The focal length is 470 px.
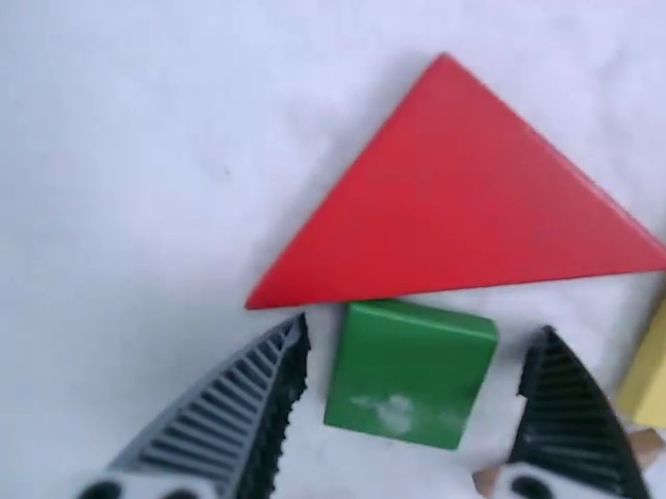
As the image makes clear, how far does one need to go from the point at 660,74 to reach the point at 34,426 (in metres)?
0.171

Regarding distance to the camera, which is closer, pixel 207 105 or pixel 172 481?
pixel 172 481

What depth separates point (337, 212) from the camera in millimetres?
98

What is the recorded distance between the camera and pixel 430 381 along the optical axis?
111mm

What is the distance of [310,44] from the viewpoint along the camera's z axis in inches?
3.64

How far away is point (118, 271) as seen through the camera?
111 millimetres

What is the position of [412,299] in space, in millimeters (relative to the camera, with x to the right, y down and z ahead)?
(19, 12, 112)

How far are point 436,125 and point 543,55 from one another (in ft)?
0.083

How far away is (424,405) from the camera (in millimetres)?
114

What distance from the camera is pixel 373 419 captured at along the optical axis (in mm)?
117

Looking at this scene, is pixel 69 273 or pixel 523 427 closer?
pixel 523 427

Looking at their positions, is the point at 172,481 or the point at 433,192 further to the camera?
the point at 433,192

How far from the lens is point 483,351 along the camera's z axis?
106 millimetres

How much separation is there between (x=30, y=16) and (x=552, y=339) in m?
0.128

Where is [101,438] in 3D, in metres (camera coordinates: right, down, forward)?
(-0.063, 0.051, 0.128)

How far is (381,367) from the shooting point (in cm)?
11.1

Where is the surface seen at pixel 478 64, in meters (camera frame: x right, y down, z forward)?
(0.029, -0.036, 0.093)

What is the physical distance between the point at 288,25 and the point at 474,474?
0.120 m

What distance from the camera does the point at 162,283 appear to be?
11.1cm
